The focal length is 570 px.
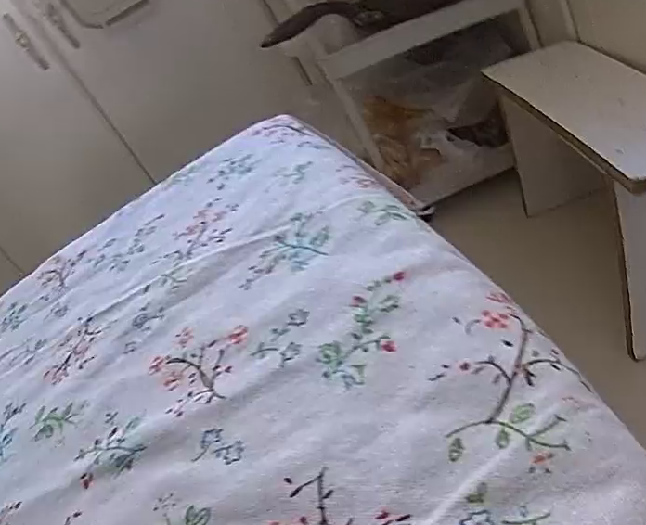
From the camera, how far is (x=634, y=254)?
1.812ft

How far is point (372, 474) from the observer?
0.526ft

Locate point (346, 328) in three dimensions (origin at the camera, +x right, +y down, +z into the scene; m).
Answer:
(0.009, 0.025, 0.217)

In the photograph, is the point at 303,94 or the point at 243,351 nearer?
the point at 243,351

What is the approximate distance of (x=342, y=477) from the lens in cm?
16.4

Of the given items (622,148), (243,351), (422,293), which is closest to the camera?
(422,293)

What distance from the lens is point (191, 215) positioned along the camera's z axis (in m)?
0.36

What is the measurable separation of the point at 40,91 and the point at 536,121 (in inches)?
33.82

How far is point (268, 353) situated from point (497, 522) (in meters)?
0.12

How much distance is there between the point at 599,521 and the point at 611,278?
0.71 m

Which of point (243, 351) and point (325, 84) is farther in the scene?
point (325, 84)

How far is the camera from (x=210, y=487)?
0.18 m

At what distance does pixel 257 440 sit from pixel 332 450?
0.03 meters

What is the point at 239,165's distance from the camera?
1.276 feet

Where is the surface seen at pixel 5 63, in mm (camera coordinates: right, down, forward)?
(-574, -415, 922)

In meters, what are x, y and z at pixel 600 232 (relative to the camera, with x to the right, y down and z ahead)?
(0.429, -0.067, 0.813)

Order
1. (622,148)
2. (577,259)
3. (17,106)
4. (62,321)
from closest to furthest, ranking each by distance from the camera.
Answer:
(62,321), (622,148), (577,259), (17,106)

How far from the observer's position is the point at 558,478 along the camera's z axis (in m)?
0.13

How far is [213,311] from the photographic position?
27.0cm

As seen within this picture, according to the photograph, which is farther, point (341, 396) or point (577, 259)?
point (577, 259)

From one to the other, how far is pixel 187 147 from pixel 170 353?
90.7cm

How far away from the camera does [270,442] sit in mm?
189

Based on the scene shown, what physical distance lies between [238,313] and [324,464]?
0.10m
